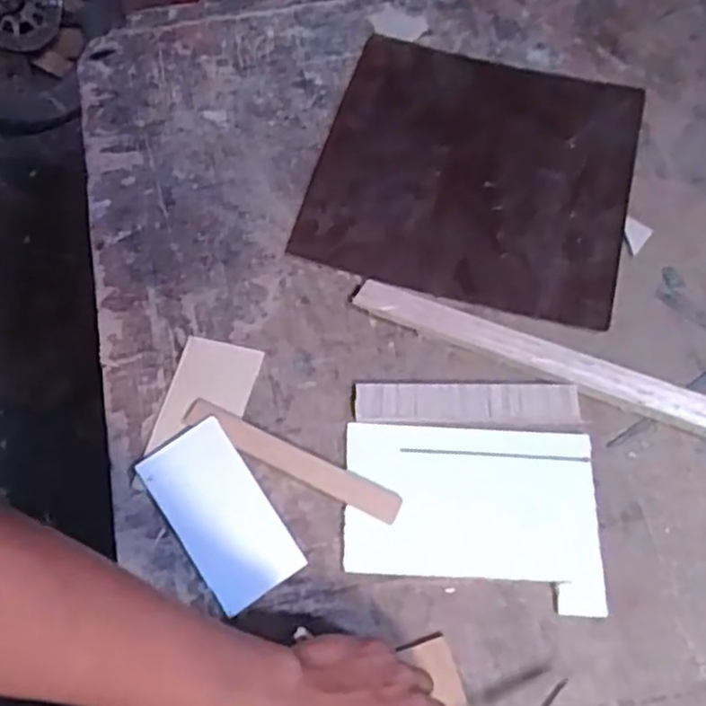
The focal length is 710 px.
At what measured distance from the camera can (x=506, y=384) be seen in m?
0.603

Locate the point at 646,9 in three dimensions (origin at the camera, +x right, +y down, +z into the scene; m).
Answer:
(0.337, -0.395, 0.815)

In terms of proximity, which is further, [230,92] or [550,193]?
[230,92]

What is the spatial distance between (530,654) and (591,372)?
0.230m

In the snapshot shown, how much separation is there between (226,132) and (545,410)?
17.06 inches

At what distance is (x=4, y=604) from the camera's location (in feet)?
0.958

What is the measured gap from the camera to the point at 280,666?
409 millimetres

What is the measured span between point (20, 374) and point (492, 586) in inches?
51.27

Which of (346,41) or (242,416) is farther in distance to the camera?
(346,41)

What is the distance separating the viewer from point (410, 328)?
637 mm

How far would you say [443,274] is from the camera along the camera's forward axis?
0.671 m

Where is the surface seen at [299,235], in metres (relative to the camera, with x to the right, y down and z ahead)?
(-0.051, -0.112, 0.680)

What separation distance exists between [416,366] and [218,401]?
0.577 feet

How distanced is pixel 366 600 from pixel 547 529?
154 millimetres

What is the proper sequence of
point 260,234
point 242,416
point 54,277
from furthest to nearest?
point 54,277, point 260,234, point 242,416

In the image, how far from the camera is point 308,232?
2.230 ft

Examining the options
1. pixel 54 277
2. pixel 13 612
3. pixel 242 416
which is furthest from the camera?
pixel 54 277

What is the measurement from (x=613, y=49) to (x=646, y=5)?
8.2 centimetres

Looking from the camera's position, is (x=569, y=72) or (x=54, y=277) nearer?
(x=569, y=72)

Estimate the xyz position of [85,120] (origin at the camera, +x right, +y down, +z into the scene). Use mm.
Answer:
(-281, -244, 745)

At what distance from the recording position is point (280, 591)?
0.550 meters

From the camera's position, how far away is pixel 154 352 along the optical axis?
639 mm

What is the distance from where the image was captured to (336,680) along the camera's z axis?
1.403ft
